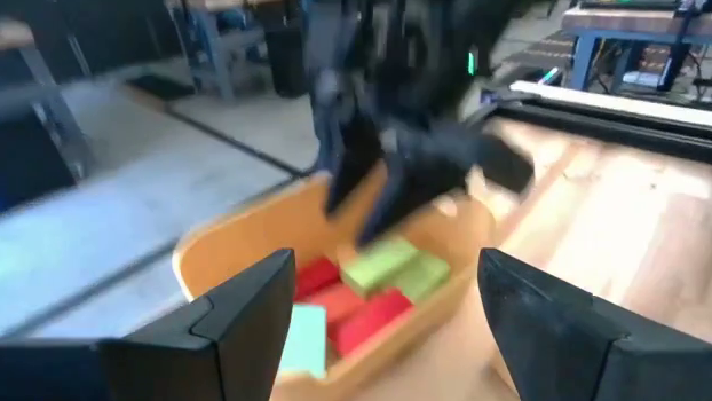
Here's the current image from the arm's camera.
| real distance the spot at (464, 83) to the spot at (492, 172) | 0.07 meters |
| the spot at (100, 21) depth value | 3.65 meters |
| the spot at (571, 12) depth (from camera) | 1.31 meters |
